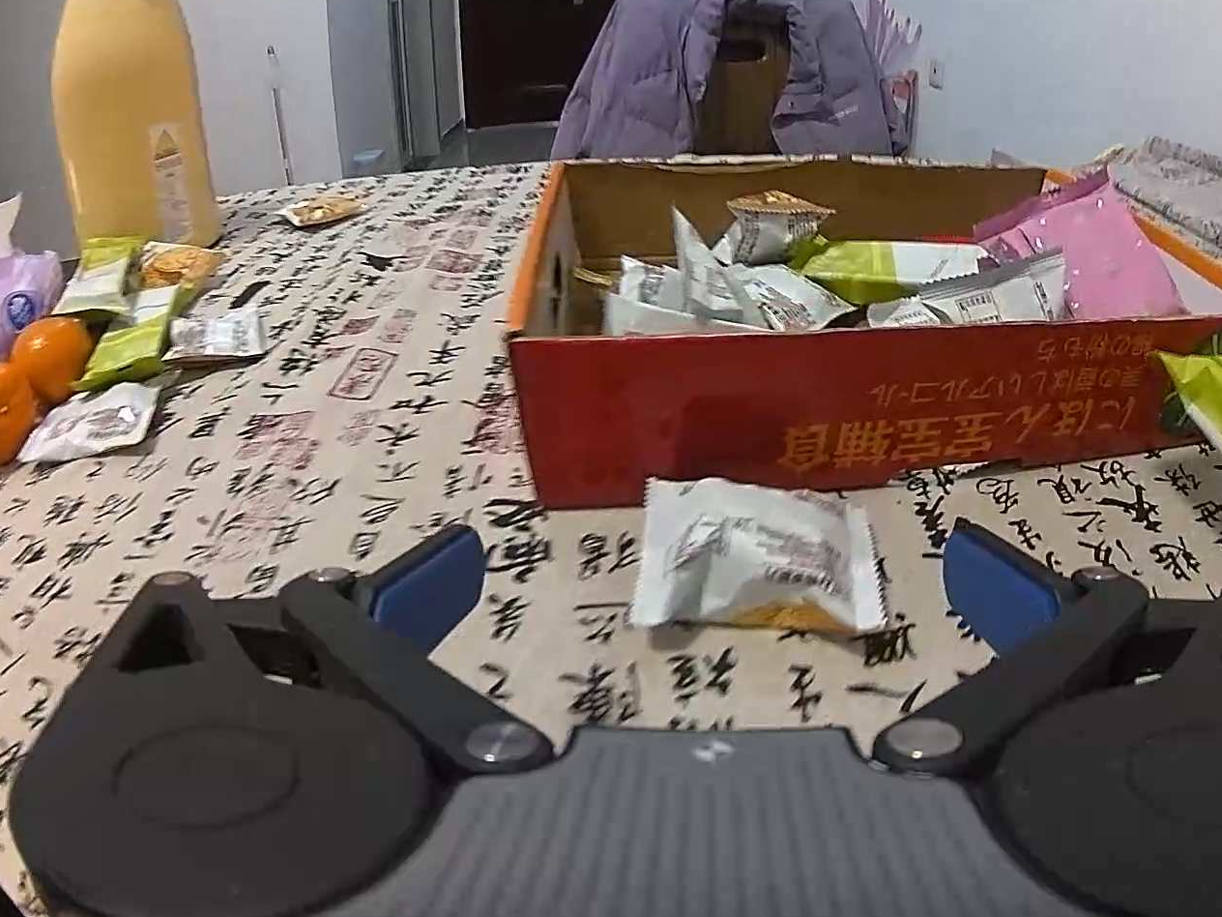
Which would survive longer if the image were gradually cropped from the left: the white snack packet seen at (729,553) or the green packet seen at (95,291)? -> The white snack packet.
Suppose a depth-based mist overlay is applied to the picture. Which of the white snack packet seen at (729,553) or the green packet seen at (95,291) would be hidden more by the mist? -> The green packet.
If this photo were flipped left-to-right, would the green packet seen at (95,291) be to the left or right of the white snack packet seen at (729,553)? -> Right.
